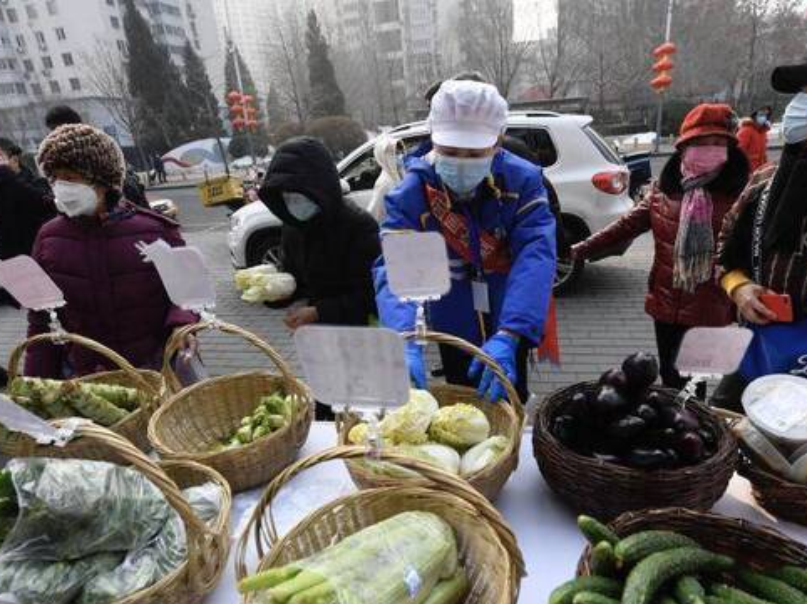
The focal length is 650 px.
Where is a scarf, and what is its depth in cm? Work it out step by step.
Pixel: (697, 216)
Opposite edges: (688, 291), (704, 146)
Size in the image = √((704 - 688)² + (291 - 146)²) = 146 px
Physical size ≈ 51.0 cm
Depth = focal length × physical size / size in the image = 650 × 51.0 / 146 = 227.1 cm
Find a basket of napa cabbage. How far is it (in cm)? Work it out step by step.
Pixel: (446, 432)
Opposite edges: (342, 442), (521, 420)
Size in the image = √((521 - 342)² + (442 - 420)²) = 180 px
Physical size ≈ 38.5 cm
Depth = focal length × physical size / size in the image = 650 × 38.5 / 180 = 139.0 cm
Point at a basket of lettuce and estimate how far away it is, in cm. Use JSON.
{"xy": [96, 546], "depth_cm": 107.9}
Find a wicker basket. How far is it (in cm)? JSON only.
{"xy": [151, 599], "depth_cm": 102.0}
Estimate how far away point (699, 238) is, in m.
2.271
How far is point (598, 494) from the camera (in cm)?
121.5
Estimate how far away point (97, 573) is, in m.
1.063
